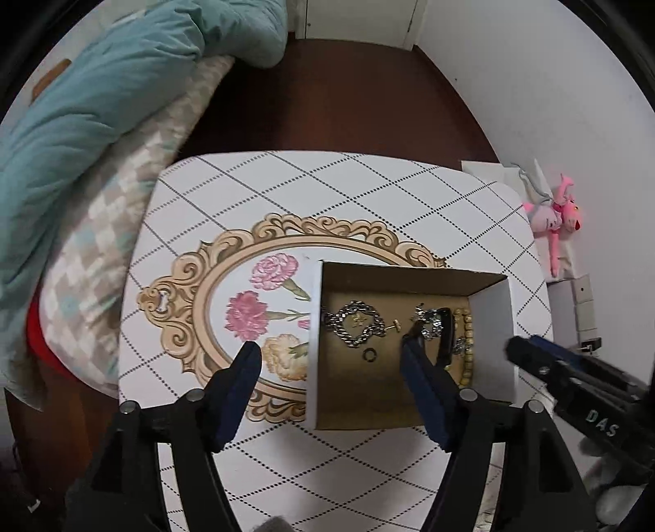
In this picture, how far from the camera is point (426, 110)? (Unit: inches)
40.7
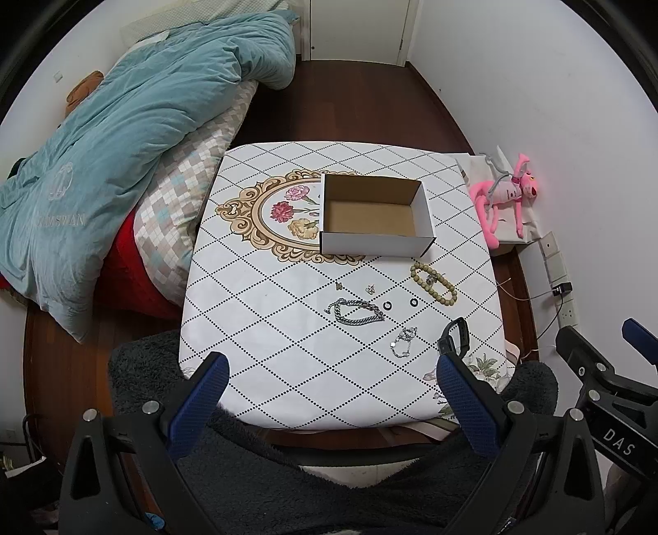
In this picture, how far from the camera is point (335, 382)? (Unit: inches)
13.6
